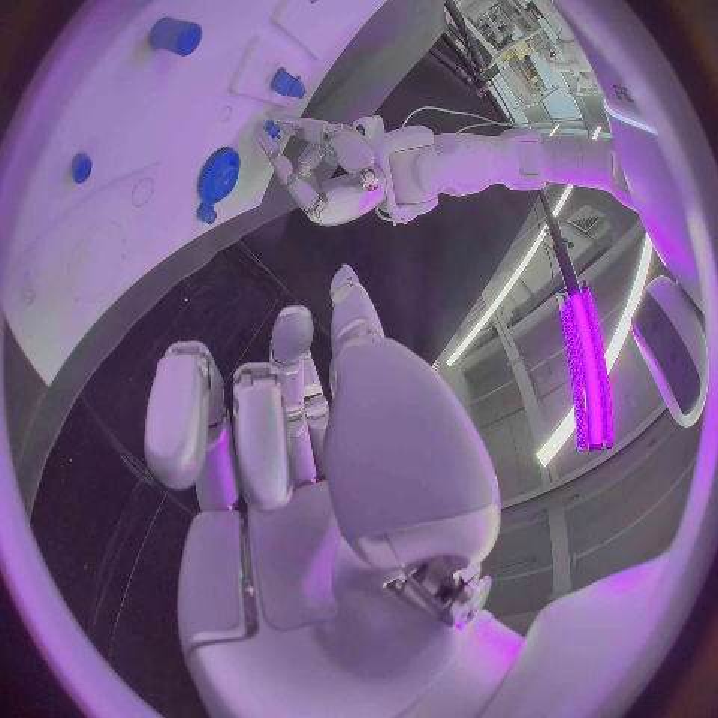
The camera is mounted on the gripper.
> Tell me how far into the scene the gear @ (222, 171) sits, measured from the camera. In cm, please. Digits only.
16.3
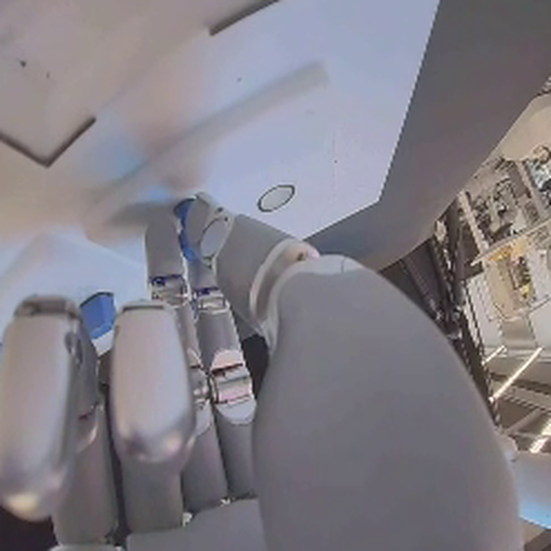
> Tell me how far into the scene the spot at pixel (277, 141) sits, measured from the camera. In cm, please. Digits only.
12.8
